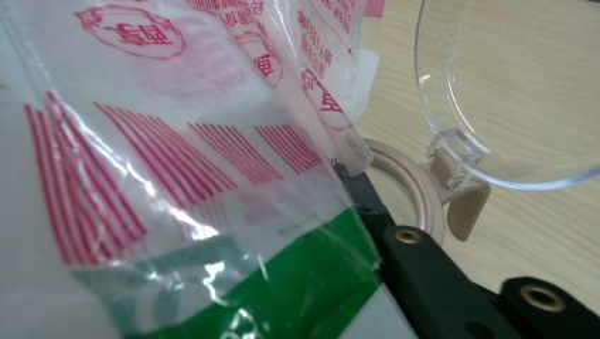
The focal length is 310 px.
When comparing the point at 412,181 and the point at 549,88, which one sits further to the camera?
the point at 549,88

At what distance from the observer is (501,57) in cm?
30.7

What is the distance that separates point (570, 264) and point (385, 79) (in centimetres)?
21.1

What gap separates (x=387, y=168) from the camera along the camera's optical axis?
0.410 ft

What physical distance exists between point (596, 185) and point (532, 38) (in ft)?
0.614

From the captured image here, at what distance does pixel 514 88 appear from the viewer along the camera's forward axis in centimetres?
27.7

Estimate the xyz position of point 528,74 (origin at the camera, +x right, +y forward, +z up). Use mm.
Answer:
(215, 286, 89)

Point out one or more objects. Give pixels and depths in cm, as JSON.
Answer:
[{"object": "lid", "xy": [511, 92], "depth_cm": 27.4}]

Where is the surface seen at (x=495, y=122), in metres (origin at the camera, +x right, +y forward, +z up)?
(0.164, 0.256, 0.039)

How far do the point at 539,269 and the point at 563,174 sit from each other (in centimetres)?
8.0

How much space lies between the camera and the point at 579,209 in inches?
7.87

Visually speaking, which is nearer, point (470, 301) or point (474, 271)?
point (470, 301)

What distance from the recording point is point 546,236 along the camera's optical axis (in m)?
0.193

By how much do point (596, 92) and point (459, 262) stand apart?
20.6 centimetres

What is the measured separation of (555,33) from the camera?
1.040ft

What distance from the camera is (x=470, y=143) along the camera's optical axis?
11.7 cm

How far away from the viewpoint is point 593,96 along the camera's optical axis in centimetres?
25.7

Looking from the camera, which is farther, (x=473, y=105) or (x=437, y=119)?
(x=473, y=105)
